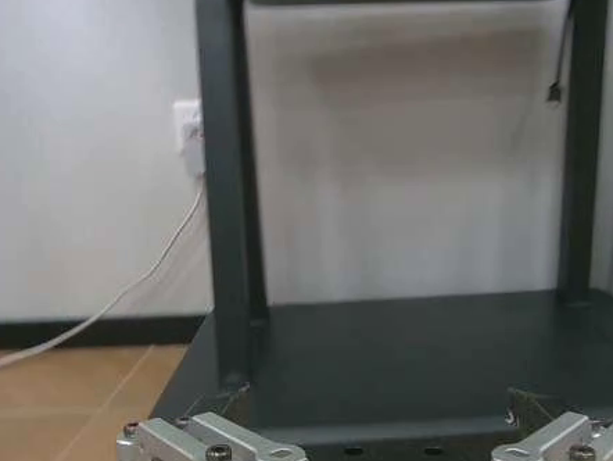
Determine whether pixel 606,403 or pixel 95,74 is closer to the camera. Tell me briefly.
I'd say pixel 606,403.
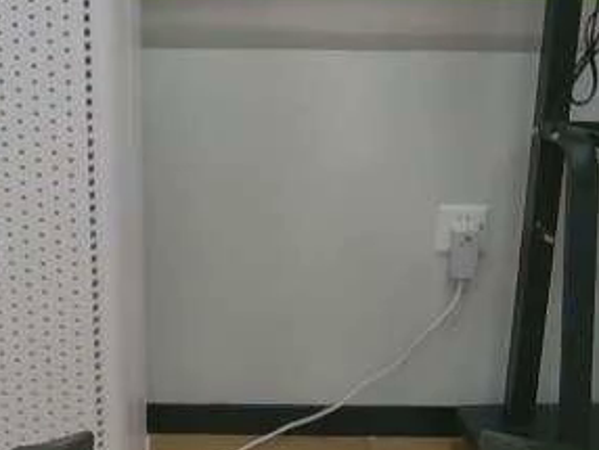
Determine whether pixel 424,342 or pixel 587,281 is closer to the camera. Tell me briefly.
I'd say pixel 587,281.
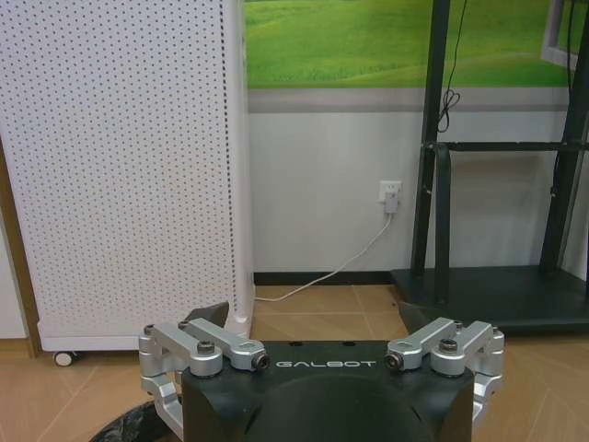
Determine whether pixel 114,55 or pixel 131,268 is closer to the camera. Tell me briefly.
I'd say pixel 114,55.
